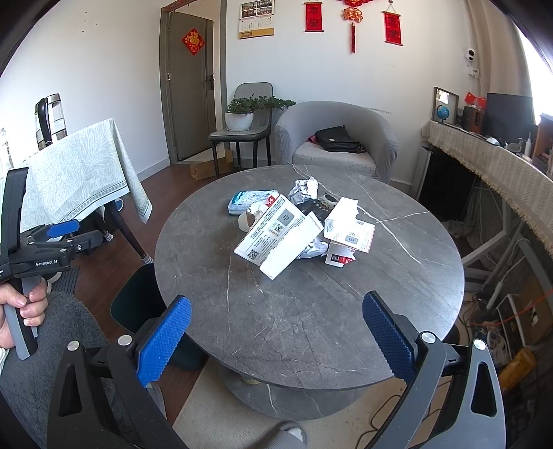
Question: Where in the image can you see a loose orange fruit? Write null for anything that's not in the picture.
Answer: null

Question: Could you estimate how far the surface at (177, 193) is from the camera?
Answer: approx. 158.9 cm

